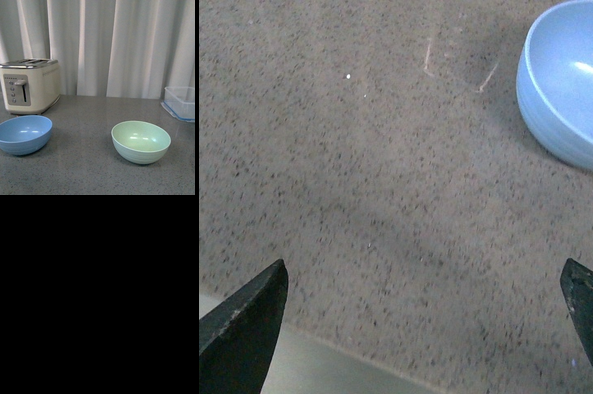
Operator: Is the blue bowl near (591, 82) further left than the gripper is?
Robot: No.
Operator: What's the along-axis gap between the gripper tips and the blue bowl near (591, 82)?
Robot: Approximately 210 mm.
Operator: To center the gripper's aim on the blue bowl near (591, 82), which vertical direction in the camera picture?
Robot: Up.
